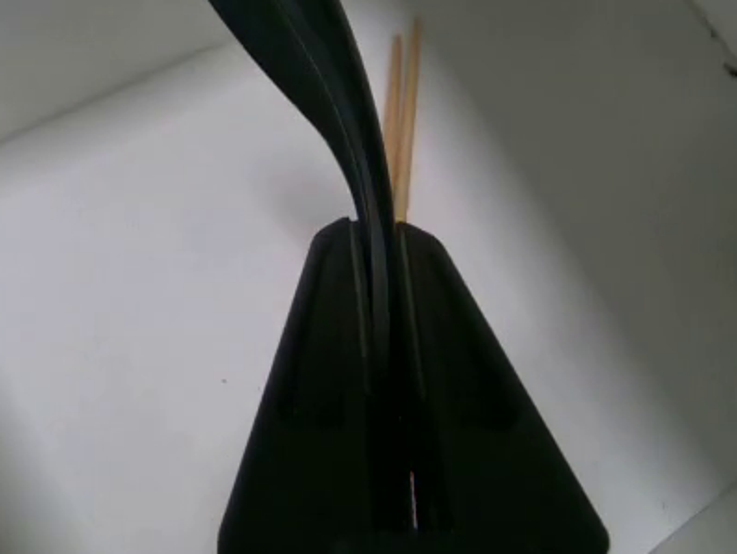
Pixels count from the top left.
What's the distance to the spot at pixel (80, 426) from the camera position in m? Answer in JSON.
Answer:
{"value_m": 0.235}
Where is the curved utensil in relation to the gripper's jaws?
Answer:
Between the two jaws
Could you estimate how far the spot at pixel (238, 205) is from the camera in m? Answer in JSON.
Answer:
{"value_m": 0.264}
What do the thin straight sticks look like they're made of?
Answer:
They seem to be made of wood.
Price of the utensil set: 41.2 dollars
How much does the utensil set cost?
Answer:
41.2 dollars
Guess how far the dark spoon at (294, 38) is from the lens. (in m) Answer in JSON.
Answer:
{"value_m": 0.110}
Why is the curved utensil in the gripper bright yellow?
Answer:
It's dark, nearly black, not yellow.
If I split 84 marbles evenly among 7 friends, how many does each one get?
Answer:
Each friend gets 12 marbles.
